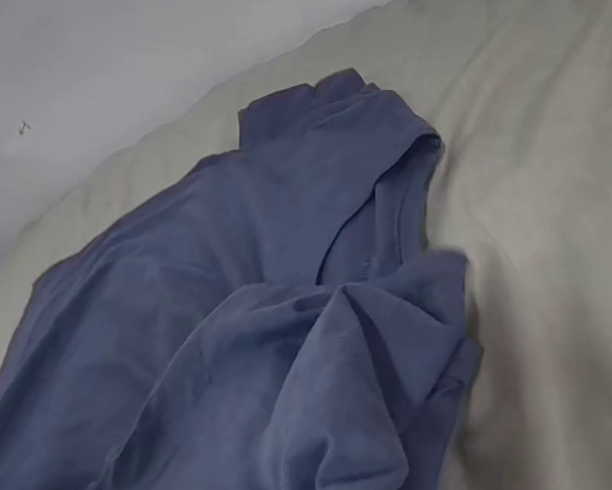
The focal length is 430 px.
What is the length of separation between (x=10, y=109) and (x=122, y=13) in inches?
18.50

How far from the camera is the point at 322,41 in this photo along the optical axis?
0.808 m

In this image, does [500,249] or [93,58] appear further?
[93,58]

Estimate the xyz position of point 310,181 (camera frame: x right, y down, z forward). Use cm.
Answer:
(0.3, -4.8, 32.3)

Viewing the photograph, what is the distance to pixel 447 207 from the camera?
0.257 m

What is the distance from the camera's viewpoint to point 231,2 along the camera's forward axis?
3.047 feet

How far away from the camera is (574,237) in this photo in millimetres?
199

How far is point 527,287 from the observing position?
193 millimetres

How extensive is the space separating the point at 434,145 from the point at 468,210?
76 millimetres

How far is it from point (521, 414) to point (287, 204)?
219 millimetres

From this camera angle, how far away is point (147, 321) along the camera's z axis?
299 millimetres

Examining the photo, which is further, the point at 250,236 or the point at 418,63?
the point at 418,63

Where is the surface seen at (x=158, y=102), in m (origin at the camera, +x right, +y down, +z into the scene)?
(-0.396, -0.394, 1.087)

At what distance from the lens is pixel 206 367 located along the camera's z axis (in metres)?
0.225

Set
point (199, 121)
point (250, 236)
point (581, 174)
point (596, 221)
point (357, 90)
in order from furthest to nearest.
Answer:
point (199, 121)
point (357, 90)
point (250, 236)
point (581, 174)
point (596, 221)

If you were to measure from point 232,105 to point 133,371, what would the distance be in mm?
577

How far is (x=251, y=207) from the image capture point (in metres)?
0.335

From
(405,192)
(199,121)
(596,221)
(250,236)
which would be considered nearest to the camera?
(596,221)

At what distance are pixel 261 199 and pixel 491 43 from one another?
0.297 metres

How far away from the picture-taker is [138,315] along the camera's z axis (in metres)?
0.307

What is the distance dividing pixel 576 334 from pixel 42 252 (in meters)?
0.975

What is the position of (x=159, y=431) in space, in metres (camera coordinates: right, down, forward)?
(-0.087, 0.102, 0.219)

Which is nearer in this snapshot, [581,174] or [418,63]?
[581,174]
